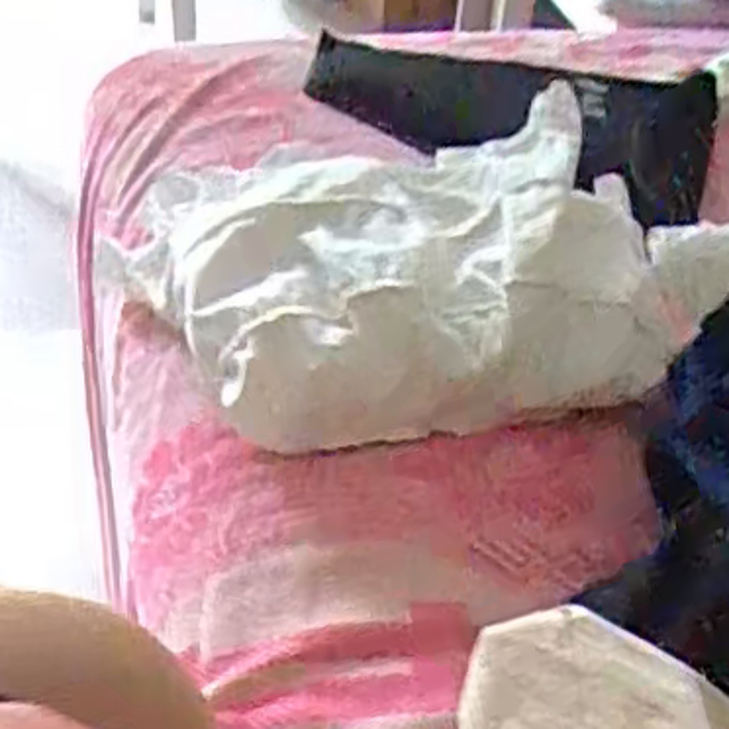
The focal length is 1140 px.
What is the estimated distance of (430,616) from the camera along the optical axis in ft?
1.647

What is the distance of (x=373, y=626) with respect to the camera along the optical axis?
0.494 metres

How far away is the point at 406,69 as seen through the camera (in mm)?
991

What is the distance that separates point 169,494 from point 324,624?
0.137m

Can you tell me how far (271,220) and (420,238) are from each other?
0.082 meters

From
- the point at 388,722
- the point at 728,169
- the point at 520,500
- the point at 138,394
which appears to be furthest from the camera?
the point at 728,169

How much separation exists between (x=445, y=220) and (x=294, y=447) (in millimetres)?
179

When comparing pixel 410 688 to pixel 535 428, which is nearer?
pixel 410 688

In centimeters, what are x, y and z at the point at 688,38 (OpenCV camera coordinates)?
(29.8, -29.9, 106.7)

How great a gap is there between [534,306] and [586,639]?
0.234 meters

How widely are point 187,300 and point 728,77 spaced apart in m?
0.595

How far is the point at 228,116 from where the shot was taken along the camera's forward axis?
2.818ft

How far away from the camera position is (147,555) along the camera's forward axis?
22.69 inches

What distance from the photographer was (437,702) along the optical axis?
46.8cm

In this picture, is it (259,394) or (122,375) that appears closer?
(259,394)

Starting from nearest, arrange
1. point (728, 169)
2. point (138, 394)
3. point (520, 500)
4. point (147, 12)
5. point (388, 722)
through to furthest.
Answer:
point (388, 722)
point (520, 500)
point (138, 394)
point (728, 169)
point (147, 12)

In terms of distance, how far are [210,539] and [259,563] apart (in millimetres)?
42

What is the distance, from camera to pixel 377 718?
461mm

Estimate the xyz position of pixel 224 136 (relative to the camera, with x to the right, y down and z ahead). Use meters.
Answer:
(-0.103, -0.168, 0.855)

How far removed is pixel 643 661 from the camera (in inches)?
15.46

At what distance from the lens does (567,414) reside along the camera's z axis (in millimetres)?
595

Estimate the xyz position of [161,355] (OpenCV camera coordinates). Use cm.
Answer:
(-11.8, -0.5, 66.9)
